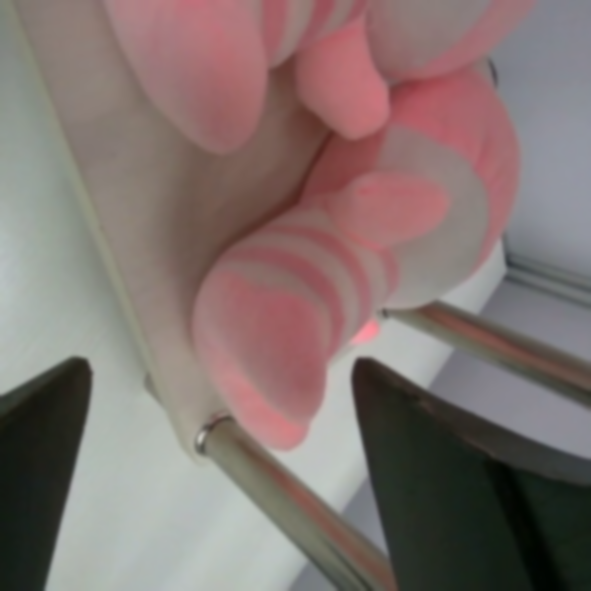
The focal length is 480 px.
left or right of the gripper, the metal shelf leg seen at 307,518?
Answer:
Right.
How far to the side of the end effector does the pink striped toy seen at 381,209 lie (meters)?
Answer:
0.061 m right.
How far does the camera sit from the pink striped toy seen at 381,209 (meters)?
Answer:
0.186 m.
